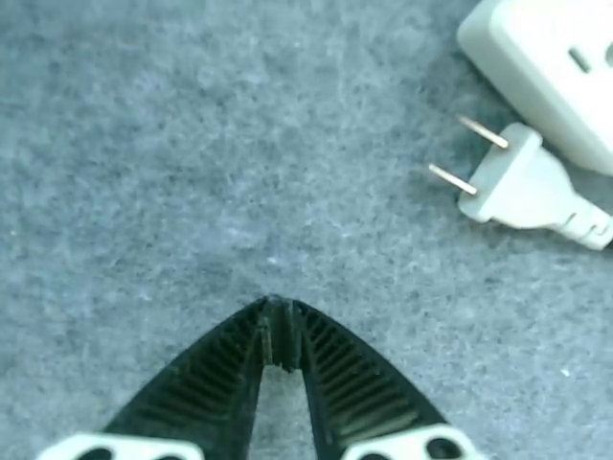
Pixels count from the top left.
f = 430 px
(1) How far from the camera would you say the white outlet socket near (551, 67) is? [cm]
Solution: 8.6
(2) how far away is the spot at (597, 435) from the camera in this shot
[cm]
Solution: 13.3
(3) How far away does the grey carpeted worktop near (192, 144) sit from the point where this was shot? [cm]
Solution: 10.8
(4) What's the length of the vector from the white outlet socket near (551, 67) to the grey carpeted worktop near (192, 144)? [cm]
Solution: 8.1
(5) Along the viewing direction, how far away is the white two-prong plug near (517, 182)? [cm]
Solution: 10.1
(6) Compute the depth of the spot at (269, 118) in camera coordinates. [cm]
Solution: 10.6
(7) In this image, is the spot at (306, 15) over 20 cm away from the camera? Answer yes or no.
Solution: No
